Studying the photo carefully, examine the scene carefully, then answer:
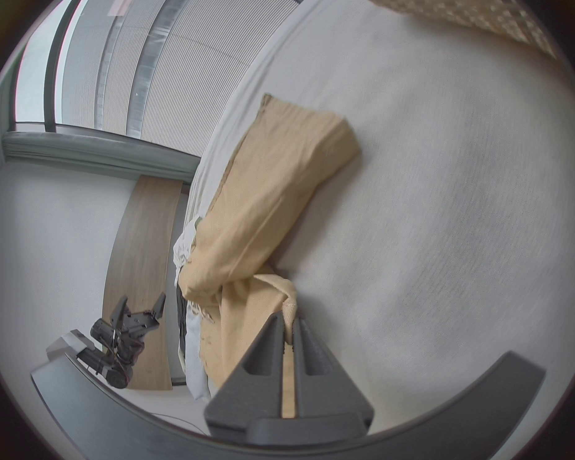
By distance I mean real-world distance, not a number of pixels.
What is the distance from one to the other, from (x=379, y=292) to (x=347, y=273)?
0.02 m

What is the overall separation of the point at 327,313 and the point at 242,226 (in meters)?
0.08

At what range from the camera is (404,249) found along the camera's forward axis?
64mm

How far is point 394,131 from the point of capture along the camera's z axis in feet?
0.23

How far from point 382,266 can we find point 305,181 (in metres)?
0.06

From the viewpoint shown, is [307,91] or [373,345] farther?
[307,91]

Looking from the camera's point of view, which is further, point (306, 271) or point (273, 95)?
point (273, 95)

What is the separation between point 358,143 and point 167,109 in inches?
53.50

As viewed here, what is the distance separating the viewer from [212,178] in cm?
46.7

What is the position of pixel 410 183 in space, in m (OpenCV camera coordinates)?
(0.060, -0.022, 0.064)

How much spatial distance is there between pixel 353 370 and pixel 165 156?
149.6 cm

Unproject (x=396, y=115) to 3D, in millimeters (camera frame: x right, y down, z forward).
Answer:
(63, -66, 69)

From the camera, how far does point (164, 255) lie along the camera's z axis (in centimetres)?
88.6

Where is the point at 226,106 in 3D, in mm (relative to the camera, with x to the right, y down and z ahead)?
(-345, -700, 740)

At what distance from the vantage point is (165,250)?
904 millimetres

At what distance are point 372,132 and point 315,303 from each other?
11.7cm

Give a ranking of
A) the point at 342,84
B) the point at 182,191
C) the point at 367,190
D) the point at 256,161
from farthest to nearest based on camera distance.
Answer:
the point at 182,191 → the point at 256,161 → the point at 342,84 → the point at 367,190

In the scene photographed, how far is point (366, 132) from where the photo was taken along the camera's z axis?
8.6 cm

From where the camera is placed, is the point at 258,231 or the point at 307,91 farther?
the point at 307,91

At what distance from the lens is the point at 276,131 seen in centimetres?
16.0

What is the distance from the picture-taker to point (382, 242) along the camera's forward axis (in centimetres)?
7.4

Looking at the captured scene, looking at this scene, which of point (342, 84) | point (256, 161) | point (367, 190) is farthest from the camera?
point (256, 161)

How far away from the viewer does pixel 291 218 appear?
112mm
